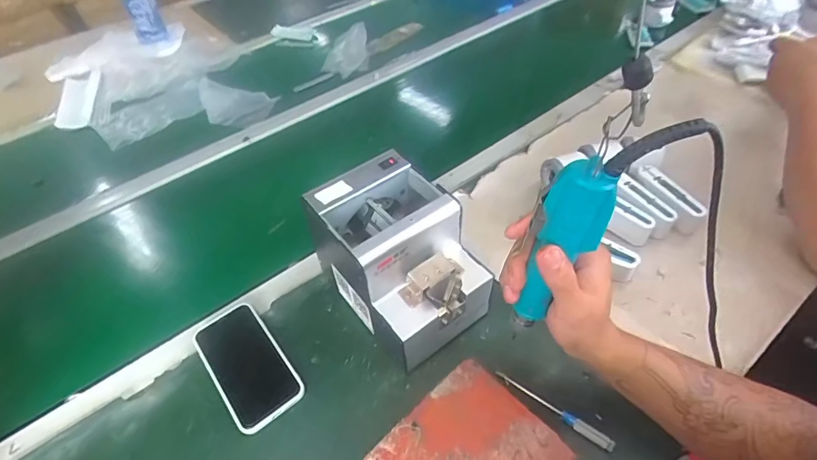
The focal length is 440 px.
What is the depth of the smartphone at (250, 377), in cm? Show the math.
Edges: (214, 321), (279, 416)
True size parallel to the image plane ≈ 12.9 cm
Size in pixels = sqrt((279 - 214)^2 + (416 - 321)^2) = 115 px
Distance = focal length * true size / size in pixels = 440 * 12.9 / 115 = 49.4 cm
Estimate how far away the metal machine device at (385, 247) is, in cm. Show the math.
Edges: (344, 173), (462, 332)
True size parallel to the image plane ≈ 22.0 cm
Size in pixels = sqrt((462 - 344)^2 + (332 - 173)^2) = 198 px
Distance = focal length * true size / size in pixels = 440 * 22.0 / 198 = 48.9 cm
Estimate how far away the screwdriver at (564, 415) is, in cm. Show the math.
Edges: (495, 373), (614, 448)
True size parallel to the image plane ≈ 14.2 cm
Size in pixels = sqrt((614 - 495)^2 + (448 - 373)^2) = 141 px
Distance = focal length * true size / size in pixels = 440 * 14.2 / 141 = 44.3 cm
